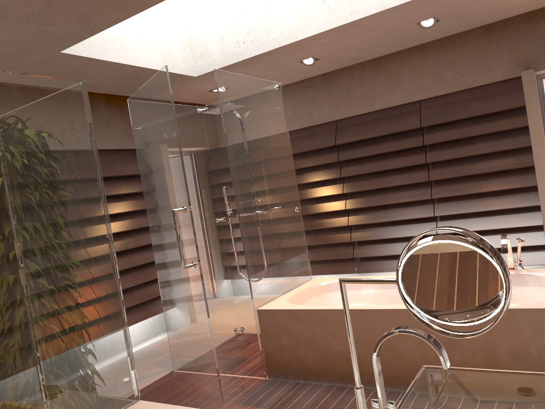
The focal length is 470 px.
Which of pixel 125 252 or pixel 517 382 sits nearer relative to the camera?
pixel 517 382

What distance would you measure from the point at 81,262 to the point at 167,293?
81.3 inches

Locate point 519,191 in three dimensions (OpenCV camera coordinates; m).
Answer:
(2.40, -0.12, 4.59)

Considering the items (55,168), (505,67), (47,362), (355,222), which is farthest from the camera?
(355,222)

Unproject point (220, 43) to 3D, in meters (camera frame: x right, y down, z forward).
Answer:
(-0.48, -1.47, 4.33)

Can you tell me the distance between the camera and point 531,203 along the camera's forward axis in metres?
4.49

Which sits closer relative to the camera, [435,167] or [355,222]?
[435,167]

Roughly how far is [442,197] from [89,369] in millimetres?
4121

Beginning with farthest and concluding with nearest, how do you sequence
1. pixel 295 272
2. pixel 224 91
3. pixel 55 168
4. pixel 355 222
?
pixel 355 222 → pixel 295 272 → pixel 224 91 → pixel 55 168

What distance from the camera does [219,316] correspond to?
4.34 m

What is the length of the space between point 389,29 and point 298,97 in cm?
183

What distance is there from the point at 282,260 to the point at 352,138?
2191 millimetres

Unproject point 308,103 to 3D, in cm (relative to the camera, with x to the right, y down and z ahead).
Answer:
(43, -121, 567)

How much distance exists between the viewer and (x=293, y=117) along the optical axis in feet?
19.0

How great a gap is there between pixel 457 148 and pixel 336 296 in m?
2.22

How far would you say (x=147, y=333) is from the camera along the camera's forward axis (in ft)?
16.8

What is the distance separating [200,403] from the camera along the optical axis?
3092 millimetres

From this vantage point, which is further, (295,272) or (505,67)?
(505,67)

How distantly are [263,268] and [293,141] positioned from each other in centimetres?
269

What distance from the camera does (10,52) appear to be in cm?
317

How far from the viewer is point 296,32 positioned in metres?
3.92

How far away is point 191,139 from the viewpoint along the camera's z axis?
4320 millimetres

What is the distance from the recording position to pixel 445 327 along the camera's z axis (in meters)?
2.64
